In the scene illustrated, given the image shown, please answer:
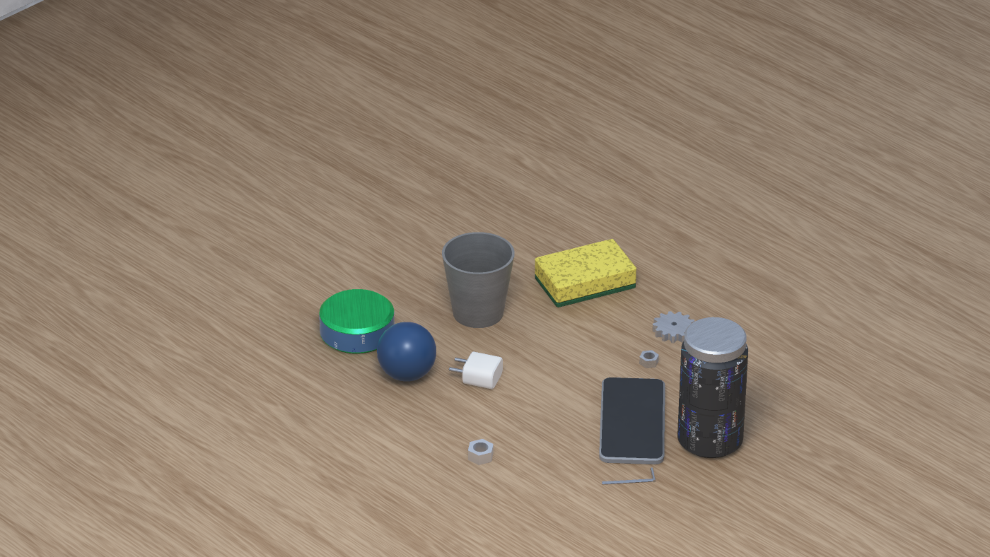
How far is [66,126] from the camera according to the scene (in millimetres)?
4285

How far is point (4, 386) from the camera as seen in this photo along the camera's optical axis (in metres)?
3.85

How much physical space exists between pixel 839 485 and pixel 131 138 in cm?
106.2

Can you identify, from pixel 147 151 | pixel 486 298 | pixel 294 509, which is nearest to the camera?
pixel 294 509

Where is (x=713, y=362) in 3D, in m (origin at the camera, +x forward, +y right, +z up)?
(3.675, 0.233, -0.089)

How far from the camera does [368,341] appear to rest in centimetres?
389.5

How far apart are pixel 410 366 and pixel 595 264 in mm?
294

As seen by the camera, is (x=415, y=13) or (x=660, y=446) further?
(x=415, y=13)

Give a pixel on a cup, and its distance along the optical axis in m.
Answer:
(478,277), 3.891 m

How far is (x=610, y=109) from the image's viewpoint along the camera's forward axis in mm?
4321

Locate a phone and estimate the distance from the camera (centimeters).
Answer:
[632,420], 379.4 centimeters

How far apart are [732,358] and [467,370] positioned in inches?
13.02

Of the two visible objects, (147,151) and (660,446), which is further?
(147,151)

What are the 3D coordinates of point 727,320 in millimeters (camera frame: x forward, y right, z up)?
(3715, 250, -45)

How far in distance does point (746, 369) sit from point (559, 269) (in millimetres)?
360

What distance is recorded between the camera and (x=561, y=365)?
388.9 centimetres

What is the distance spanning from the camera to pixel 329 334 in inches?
153.56

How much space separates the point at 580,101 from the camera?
14.227 feet

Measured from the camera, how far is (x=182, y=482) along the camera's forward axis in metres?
3.72
